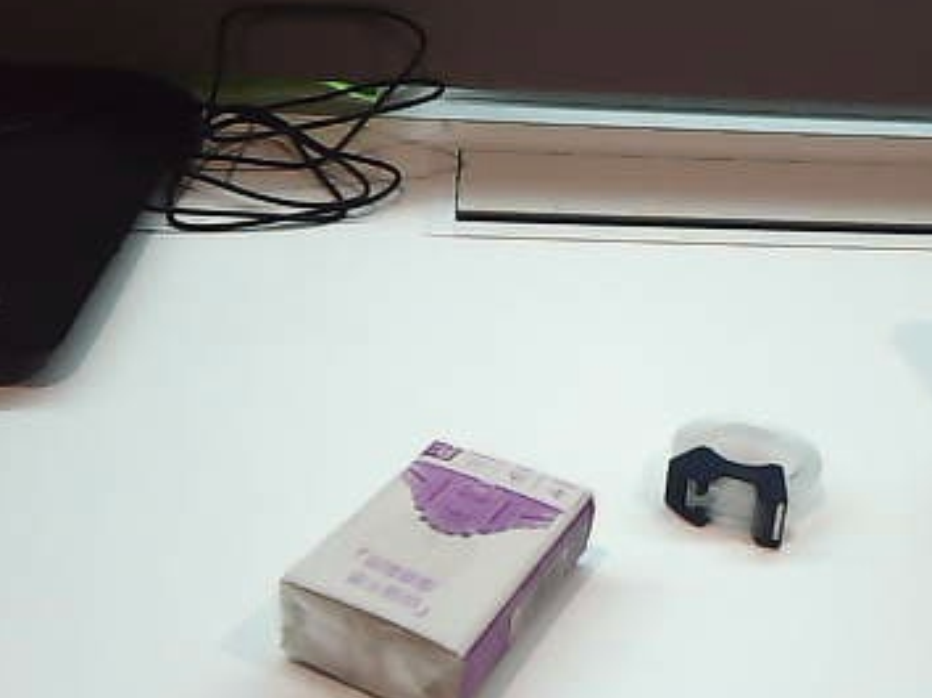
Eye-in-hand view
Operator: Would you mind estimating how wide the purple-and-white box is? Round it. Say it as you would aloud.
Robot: Two inches.
